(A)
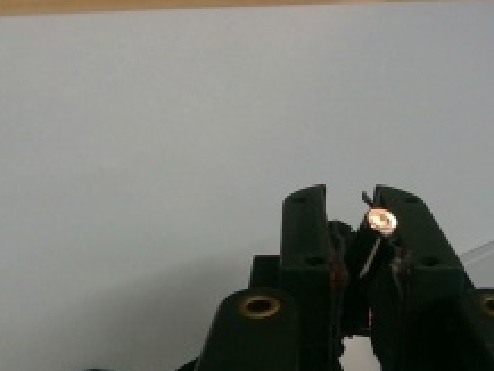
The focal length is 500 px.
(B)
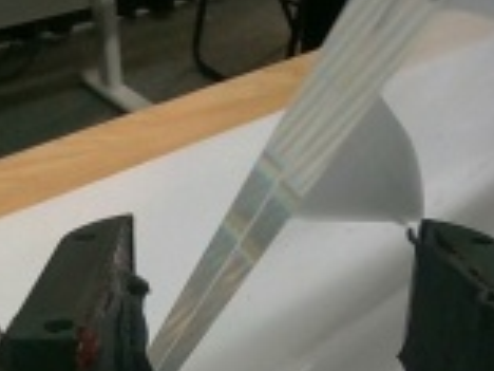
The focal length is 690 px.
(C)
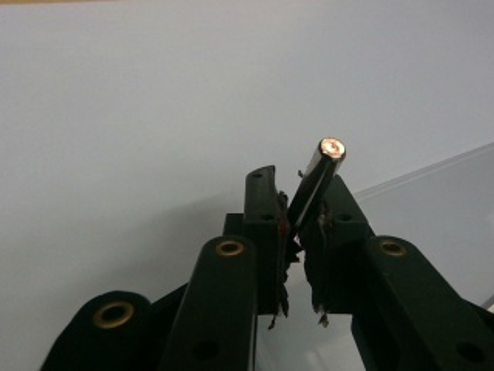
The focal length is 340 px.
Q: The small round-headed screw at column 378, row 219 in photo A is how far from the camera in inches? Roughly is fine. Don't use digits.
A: three inches
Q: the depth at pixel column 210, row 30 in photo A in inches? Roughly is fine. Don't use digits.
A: nine inches
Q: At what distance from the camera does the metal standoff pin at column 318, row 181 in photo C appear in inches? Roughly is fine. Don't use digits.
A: three inches
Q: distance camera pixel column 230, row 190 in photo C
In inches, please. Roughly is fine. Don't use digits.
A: five inches
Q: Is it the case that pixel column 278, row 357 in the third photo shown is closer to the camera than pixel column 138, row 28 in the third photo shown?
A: yes
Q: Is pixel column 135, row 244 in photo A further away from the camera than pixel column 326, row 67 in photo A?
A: no
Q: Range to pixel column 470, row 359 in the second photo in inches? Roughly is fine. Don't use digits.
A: three inches
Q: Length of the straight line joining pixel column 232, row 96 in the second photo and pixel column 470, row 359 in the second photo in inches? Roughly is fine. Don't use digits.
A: seventeen inches
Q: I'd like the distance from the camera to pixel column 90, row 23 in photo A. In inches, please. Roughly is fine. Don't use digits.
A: nine inches
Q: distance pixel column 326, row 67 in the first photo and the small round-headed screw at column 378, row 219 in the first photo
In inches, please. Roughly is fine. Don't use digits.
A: six inches
